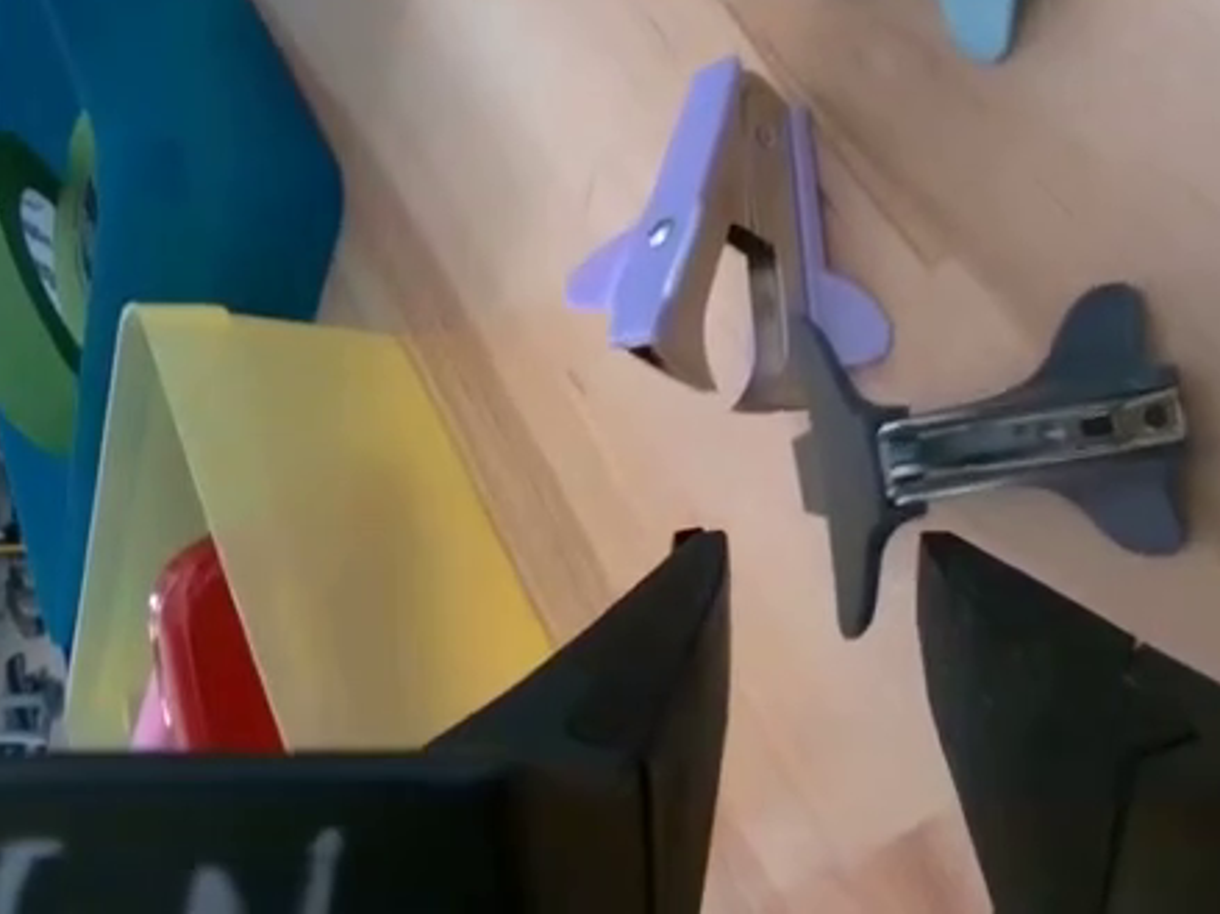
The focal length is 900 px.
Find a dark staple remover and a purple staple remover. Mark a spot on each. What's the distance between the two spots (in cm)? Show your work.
Dark staple remover: pixel (1082, 431), depth ≈ 11.1 cm
Purple staple remover: pixel (735, 193), depth ≈ 13.9 cm
Gap in the image plane ≈ 5.6 cm
Depth gap = 13.9 − 11.1 = 2.8 cm
Straight-line distance = √(gap in the image plane² + depth gap²) = √(5.6² + 2.8²) = 6.3 cm
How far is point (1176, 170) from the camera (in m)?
0.115
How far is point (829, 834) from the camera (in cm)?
16.7
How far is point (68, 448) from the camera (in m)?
0.306
